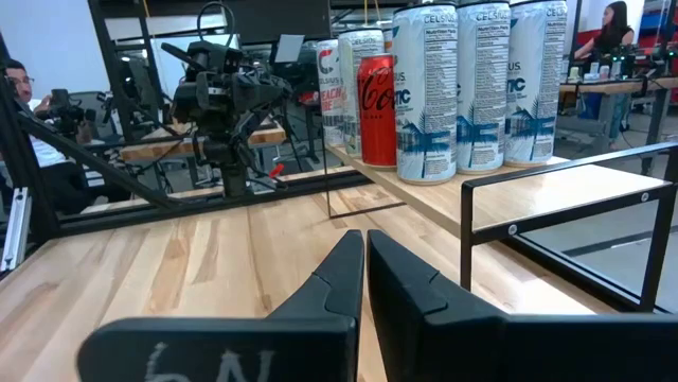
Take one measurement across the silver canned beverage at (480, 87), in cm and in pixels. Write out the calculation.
Actual size ≈ 4.3 cm
Edge pixels: (458, 87), (504, 87)
Size in pixels = 504 - 458 = 46 px
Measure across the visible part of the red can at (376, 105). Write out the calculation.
Actual size ≈ 11.5 cm
Edge pixels: (375, 55), (378, 166)
Size in pixels = √((378 - 375)² + (166 - 55)²) = 111 px
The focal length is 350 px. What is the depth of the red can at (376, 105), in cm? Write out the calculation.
Distance = focal length × actual size / size in pixels = 350 × 11.5 / 111 = 36.3 cm
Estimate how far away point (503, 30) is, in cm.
29.3
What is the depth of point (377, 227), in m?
0.571
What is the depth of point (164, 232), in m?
0.629
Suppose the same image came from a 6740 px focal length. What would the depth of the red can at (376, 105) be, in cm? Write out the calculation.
Distance = focal length × actual size / size in pixels = 6740 × 11.5 / 111 = 698.3 cm
